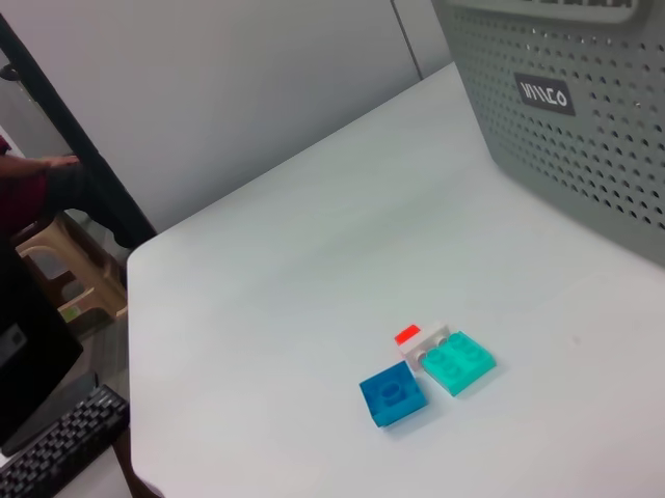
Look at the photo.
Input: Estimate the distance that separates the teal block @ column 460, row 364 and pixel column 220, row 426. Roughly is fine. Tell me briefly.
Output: Approximately 0.17 m.
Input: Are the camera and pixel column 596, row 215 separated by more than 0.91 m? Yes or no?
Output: No.
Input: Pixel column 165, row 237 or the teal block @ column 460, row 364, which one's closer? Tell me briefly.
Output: That would be the teal block @ column 460, row 364.
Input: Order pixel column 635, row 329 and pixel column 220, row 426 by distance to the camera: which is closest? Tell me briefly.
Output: Pixel column 635, row 329 is the nearer one.
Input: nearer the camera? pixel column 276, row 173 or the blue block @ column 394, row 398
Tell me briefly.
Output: The blue block @ column 394, row 398 is the nearer one.
